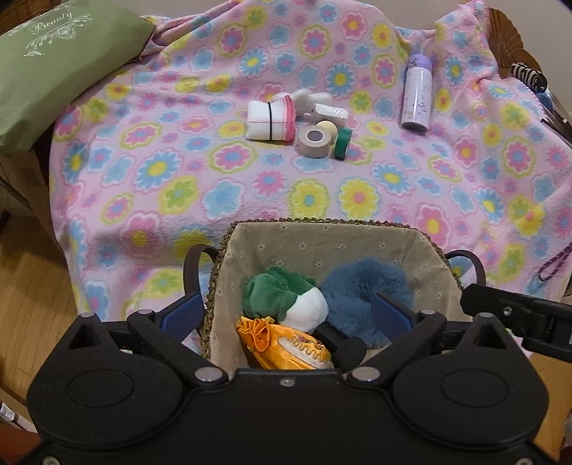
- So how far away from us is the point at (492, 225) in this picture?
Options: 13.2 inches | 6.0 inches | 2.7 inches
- 13.2 inches
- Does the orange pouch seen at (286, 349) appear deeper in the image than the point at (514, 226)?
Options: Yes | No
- No
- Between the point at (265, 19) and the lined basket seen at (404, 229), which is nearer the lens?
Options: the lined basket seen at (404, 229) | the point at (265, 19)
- the lined basket seen at (404, 229)
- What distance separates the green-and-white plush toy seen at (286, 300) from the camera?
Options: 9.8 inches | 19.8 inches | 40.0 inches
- 9.8 inches
